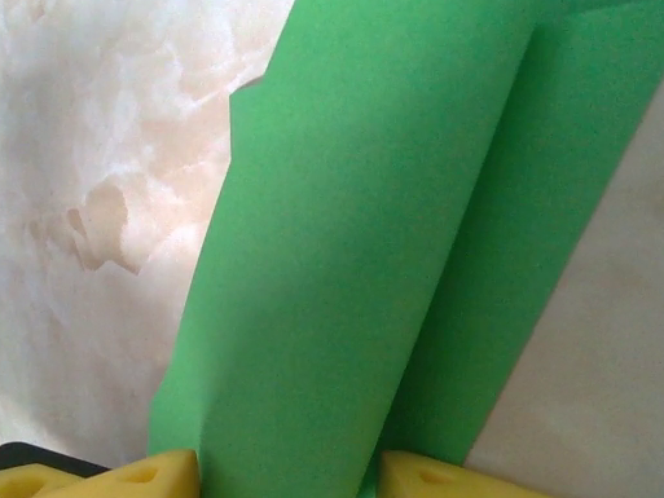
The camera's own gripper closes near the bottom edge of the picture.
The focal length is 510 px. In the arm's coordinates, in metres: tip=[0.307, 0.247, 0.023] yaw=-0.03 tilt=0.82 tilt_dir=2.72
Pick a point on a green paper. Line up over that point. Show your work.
Green paper: pixel (361, 135)
Going straight down, the gripper lands at: (292, 475)
Error right in the image ≈ 0.011 m
Error up in the image ≈ 0.060 m
Image right, in the arm's axes = (cos(yaw), sin(yaw)) = (cos(-0.03), sin(-0.03)) = (1.000, -0.030)
Image up, in the arm's axes = (-sin(yaw), cos(yaw)) = (0.030, 1.000)
Move = error right · image right + error up · image up = 0.011 · (1.000, -0.030) + 0.060 · (0.030, 1.000) = (0.013, 0.060) m
New position = tip + move = (0.307, 0.247) + (0.013, 0.060) = (0.320, 0.307) m
Length of the move = √(0.013² + 0.060²) = 0.061 m
Lined up before the move (within 0.02 m)? 0.061 ≥ 0.02, so no
